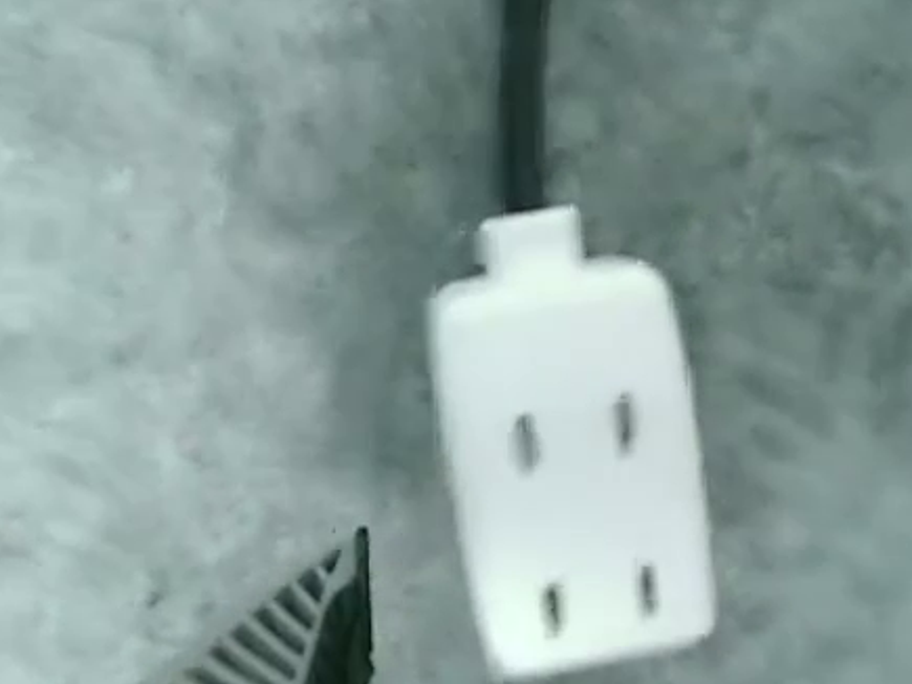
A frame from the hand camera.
Edge to edge, the white plug located at 560,368 spans 0.03 m.
End to end, the white plug located at 560,368 spans about 0.06 m.
